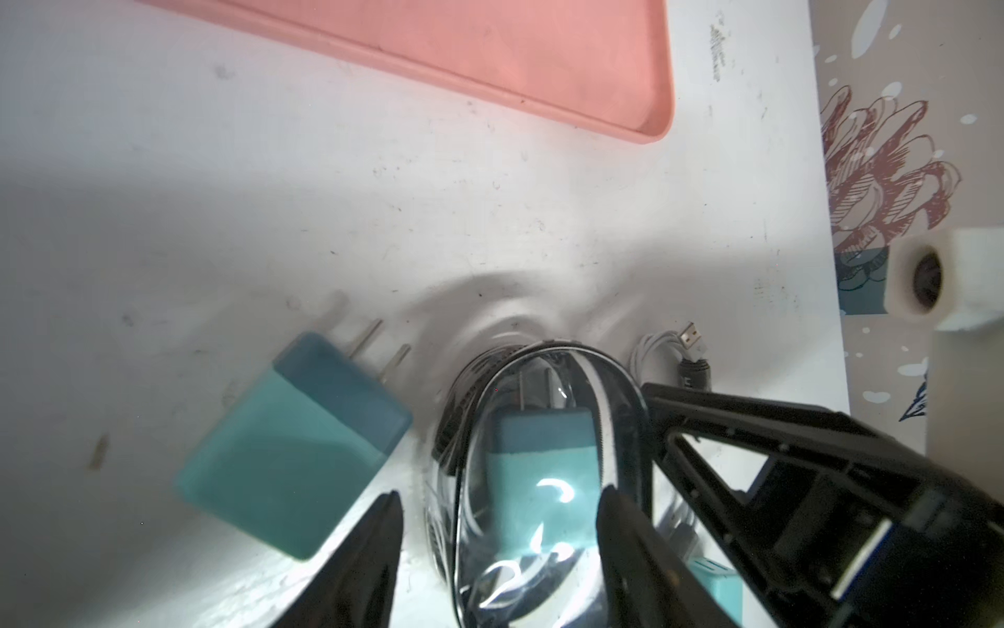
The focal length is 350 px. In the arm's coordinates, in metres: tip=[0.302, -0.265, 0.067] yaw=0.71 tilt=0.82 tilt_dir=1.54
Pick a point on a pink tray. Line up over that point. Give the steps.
Pink tray: pixel (566, 59)
Where the gripper would land: (454, 478)
Offset right in the image ≈ 0.075 m
Offset up in the image ≈ 0.185 m
Image right, in the arm's axes = (cos(yaw), sin(yaw)) = (cos(0.71), sin(0.71)) = (0.758, 0.652)
Image up, in the arm's axes = (-sin(yaw), cos(yaw)) = (-0.652, 0.758)
Move = offset right × image right + offset up × image up = 0.075 × (0.758, 0.652) + 0.185 × (-0.652, 0.758) = (-0.064, 0.189) m
Target = tip + move = (0.302, -0.265) + (-0.064, 0.189) = (0.238, -0.076) m
Length of the move = √((-0.064)² + 0.189²) = 0.200 m
Lined up to begin with (within 0.02 m)? 0.200 ≥ 0.02, so no
